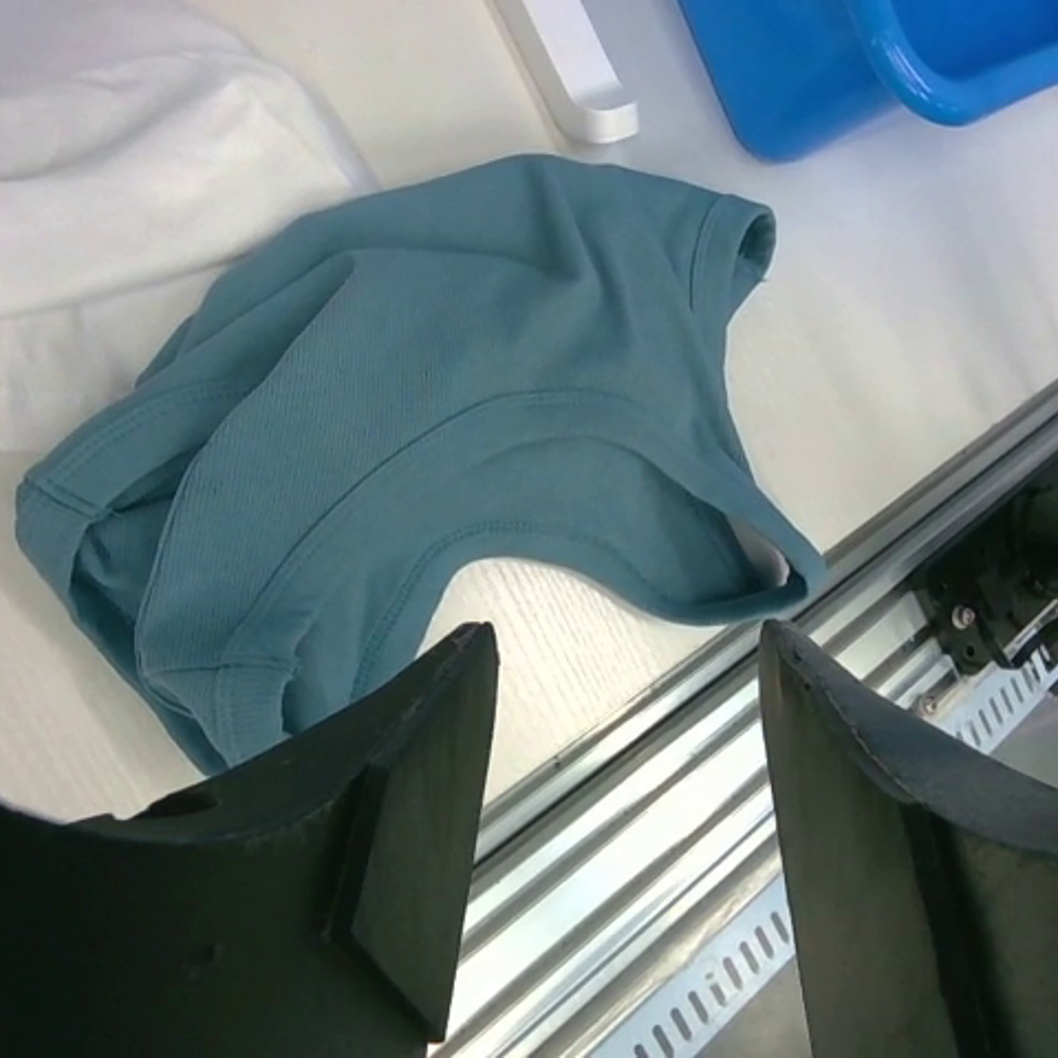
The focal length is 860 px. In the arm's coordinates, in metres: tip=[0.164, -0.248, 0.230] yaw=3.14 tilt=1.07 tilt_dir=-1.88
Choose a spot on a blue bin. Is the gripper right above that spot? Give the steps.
Blue bin: at (801, 67)
Going straight down, the gripper lands at: (384, 640)
Error right in the image ≈ 0.163 m
Error up in the image ≈ 0.249 m
Image right, in the arm's axes = (cos(yaw), sin(yaw)) = (cos(3.14), sin(3.14)) = (-1.000, 0.002)
Image up, in the arm's axes = (-sin(yaw), cos(yaw)) = (-0.002, -1.000)
Move = error right × image right + error up × image up = 0.163 × (-1.000, 0.002) + 0.249 × (-0.002, -1.000) = (-0.163, -0.249) m
Goal = tip + move = (0.164, -0.248) + (-0.163, -0.249) = (0.001, -0.497) m
Length of the move = √((-0.163)² + (-0.249)²) = 0.298 m
Lined up (within 0.02 m)? 0.298 ≥ 0.02, so no
